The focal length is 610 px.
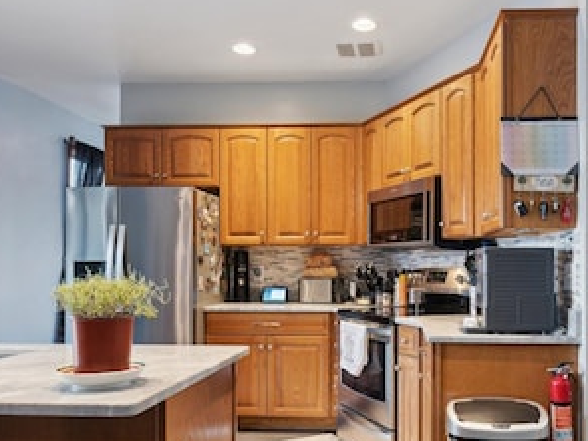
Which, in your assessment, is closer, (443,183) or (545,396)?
(545,396)

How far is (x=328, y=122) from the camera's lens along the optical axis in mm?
5127

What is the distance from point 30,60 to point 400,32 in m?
2.84

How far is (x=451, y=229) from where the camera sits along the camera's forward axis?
3584mm

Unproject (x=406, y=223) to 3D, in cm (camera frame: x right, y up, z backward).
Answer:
(78, -3, -411)

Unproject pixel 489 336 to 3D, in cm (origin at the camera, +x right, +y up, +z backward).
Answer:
(89, -53, -264)

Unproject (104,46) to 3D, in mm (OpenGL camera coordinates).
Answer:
(-1318, 1220, -4653)

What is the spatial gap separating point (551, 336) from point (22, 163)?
16.3 feet

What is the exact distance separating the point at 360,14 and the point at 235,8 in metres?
0.77

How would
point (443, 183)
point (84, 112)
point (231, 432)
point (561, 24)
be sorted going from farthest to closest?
point (84, 112) > point (443, 183) > point (561, 24) > point (231, 432)

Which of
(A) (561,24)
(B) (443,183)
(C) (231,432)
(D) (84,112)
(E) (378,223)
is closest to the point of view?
(C) (231,432)

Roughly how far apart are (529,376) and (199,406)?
1.52m

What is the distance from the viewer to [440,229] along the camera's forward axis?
3830mm

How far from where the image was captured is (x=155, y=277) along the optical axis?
4588mm

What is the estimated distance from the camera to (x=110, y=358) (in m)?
1.64

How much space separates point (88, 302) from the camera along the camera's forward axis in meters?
1.64

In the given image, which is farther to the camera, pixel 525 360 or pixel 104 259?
pixel 104 259

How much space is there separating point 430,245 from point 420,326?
1.10 metres

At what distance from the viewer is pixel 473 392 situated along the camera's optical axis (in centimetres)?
266

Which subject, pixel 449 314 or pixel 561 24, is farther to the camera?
pixel 449 314

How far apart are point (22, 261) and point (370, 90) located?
11.4ft

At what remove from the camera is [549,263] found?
2.67 meters

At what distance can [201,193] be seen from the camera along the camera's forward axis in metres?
4.78
